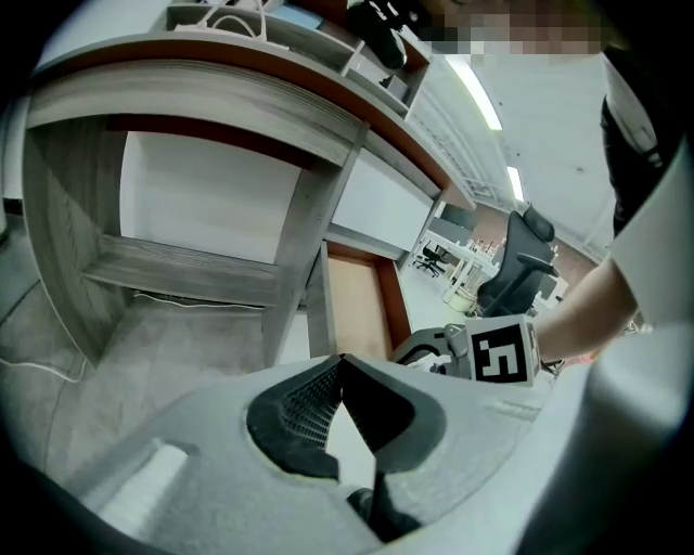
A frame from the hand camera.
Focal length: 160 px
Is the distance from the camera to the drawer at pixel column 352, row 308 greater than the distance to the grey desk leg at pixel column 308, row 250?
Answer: yes
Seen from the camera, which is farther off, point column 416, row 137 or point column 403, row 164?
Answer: Point column 403, row 164 sits farther back.
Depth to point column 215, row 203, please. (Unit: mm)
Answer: The camera is 392 mm from point column 215, row 203.
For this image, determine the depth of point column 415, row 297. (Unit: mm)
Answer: 1846 mm from the camera.
